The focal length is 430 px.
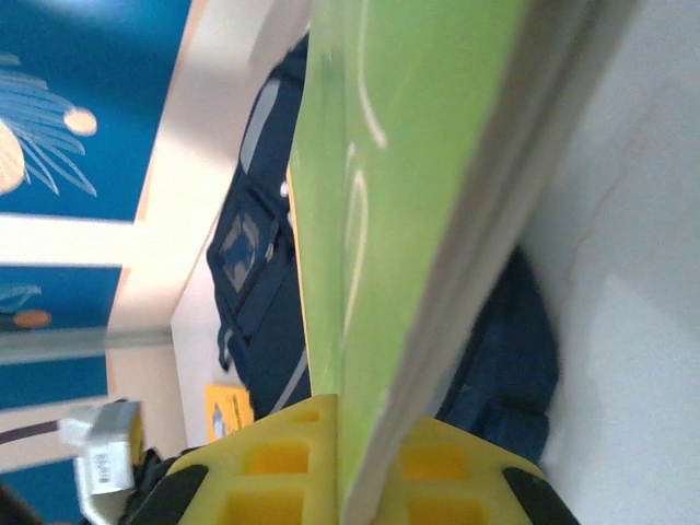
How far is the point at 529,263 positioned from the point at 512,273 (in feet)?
0.064

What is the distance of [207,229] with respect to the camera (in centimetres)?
77.4

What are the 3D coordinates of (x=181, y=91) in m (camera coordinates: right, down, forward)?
(-0.208, -0.214, 0.537)

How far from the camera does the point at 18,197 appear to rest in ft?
1.918

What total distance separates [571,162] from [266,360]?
324mm

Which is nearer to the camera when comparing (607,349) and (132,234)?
(607,349)

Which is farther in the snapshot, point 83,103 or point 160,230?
point 160,230

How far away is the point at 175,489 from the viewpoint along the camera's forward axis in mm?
57

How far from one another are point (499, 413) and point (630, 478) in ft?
0.234

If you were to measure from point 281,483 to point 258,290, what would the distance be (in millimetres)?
408

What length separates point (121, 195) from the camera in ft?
2.113

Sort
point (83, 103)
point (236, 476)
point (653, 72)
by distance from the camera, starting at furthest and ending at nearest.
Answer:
point (83, 103), point (653, 72), point (236, 476)

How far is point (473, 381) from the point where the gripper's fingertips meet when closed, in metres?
0.173

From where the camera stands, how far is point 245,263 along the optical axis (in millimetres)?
490

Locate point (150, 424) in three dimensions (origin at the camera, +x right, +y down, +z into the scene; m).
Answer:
(-0.419, 0.351, 0.910)

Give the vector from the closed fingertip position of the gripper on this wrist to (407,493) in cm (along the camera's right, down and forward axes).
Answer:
(0.7, -0.3, -3.6)

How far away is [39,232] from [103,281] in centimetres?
17.3

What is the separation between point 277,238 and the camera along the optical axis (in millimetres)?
441

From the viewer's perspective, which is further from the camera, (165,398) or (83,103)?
(165,398)

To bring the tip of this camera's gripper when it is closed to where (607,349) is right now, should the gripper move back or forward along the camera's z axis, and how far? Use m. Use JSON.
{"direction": "forward", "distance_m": 0.138}

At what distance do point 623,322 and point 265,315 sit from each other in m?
0.317

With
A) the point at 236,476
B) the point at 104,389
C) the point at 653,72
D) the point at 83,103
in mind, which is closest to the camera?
the point at 236,476

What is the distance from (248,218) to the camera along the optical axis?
489mm

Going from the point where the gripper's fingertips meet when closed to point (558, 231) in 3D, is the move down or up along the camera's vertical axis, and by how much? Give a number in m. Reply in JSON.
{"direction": "up", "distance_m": 0.052}

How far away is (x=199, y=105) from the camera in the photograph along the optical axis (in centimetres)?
56.1

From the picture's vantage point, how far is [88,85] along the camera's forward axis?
1.614 feet

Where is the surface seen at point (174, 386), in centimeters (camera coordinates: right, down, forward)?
(-39.5, 28.9, 98.0)
